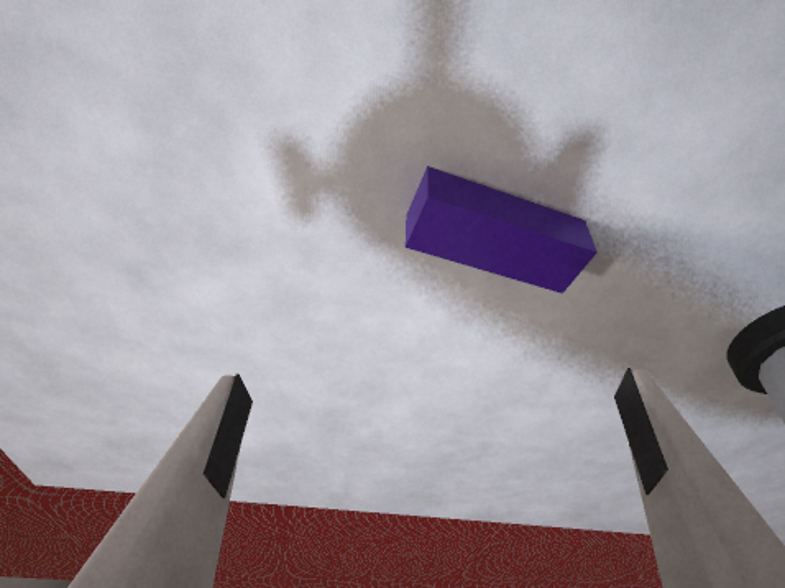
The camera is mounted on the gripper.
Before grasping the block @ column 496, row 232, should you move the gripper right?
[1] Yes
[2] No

1

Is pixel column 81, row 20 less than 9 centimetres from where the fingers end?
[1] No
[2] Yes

1

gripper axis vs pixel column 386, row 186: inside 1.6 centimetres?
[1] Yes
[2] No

2

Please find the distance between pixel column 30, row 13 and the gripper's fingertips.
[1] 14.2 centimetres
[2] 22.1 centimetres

2

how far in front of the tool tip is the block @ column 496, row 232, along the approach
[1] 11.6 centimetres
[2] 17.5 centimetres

1

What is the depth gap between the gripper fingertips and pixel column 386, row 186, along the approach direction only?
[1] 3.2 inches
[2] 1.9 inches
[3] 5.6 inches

3

